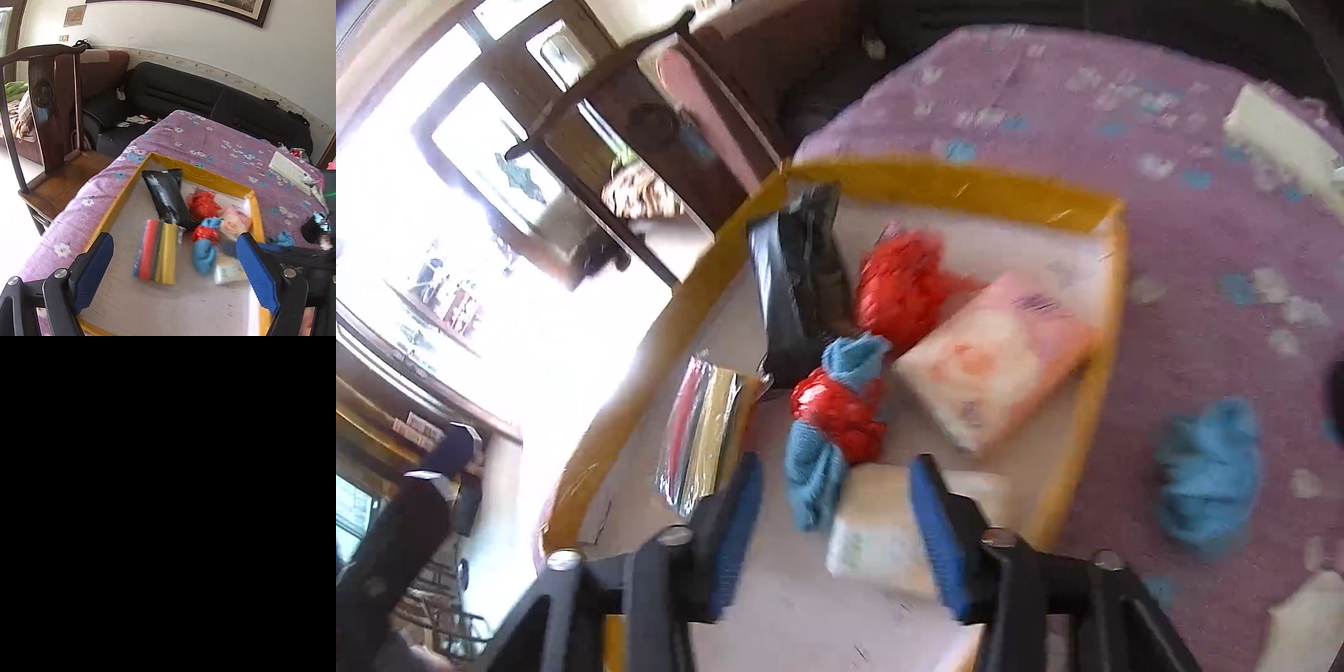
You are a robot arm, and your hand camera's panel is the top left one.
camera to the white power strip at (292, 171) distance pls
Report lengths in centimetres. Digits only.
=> 58.6
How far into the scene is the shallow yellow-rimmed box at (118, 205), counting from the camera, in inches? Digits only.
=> 10.0
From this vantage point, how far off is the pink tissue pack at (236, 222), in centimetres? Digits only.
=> 28.4
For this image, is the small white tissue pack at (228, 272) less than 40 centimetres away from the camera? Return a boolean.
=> true
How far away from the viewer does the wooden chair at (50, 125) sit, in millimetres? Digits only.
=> 612
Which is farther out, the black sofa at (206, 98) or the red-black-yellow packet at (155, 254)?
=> black sofa
